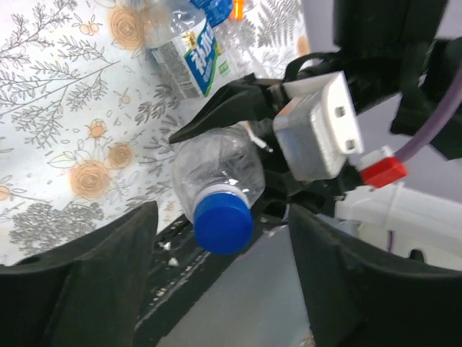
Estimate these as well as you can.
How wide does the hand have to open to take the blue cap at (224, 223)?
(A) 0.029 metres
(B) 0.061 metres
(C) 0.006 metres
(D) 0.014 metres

(A) 0.029 metres

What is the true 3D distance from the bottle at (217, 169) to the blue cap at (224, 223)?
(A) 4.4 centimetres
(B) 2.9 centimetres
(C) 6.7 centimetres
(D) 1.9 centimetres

(A) 4.4 centimetres

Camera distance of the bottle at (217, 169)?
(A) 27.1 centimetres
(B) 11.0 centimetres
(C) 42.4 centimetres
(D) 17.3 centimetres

(D) 17.3 centimetres

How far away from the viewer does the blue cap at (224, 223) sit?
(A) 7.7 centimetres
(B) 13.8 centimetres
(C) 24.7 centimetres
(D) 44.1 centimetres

(B) 13.8 centimetres

